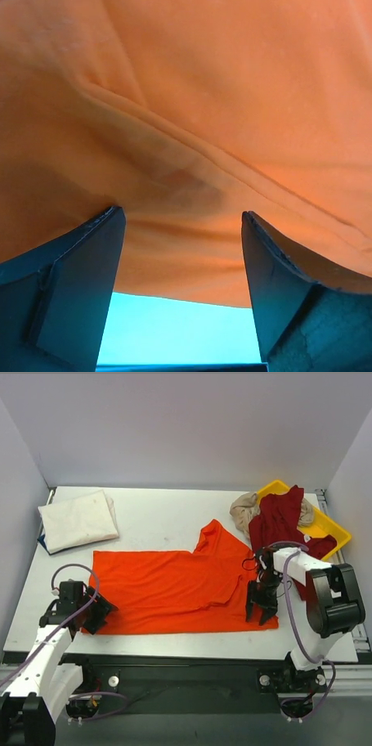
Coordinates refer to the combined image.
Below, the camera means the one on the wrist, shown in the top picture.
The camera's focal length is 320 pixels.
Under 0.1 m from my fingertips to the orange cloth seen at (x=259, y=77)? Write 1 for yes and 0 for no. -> 1
